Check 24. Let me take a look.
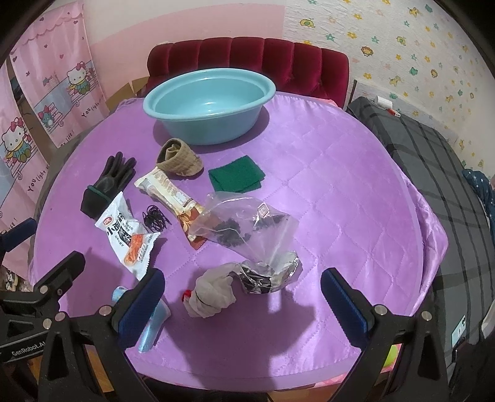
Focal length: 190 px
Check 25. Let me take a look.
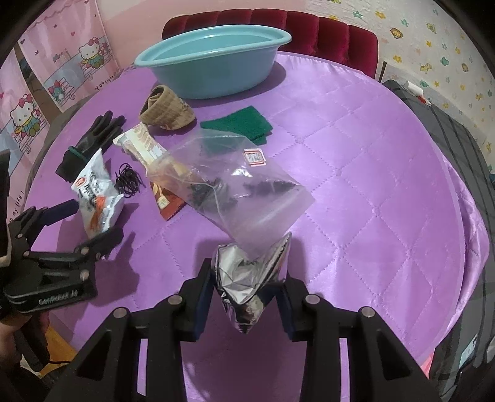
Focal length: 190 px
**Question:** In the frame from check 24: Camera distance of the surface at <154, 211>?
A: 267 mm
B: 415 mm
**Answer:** A

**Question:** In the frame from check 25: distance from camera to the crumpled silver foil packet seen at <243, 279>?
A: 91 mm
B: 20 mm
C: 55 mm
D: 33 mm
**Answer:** A

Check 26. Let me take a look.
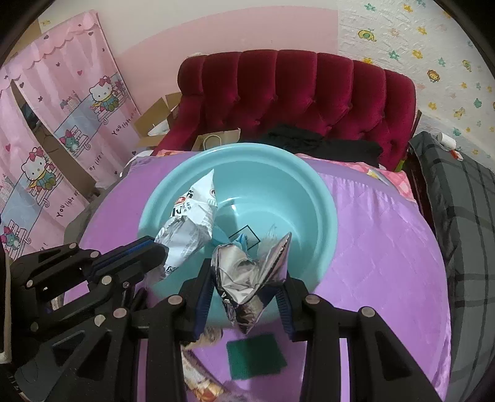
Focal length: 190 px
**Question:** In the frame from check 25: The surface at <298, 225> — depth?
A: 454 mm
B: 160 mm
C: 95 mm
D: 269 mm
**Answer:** B

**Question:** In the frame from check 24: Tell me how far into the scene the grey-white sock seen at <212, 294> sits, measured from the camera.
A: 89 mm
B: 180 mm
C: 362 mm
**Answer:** B

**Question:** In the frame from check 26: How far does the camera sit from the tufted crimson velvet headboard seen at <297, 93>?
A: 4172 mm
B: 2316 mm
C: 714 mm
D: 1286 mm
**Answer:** C

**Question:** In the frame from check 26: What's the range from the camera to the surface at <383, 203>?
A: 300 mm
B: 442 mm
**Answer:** A

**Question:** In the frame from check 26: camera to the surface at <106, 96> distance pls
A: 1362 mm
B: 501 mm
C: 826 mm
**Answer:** C

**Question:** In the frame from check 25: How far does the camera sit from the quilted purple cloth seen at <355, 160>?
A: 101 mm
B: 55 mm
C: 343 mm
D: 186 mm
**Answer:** D

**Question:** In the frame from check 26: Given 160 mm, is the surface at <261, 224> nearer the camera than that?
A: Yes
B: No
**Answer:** B

